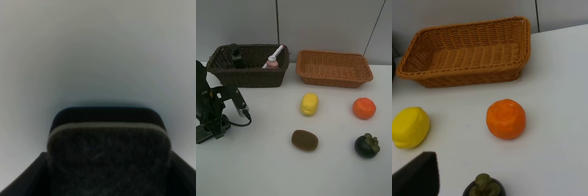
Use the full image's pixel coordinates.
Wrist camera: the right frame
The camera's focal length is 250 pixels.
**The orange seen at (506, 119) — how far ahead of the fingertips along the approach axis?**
27.3 centimeters

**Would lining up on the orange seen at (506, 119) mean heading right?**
no

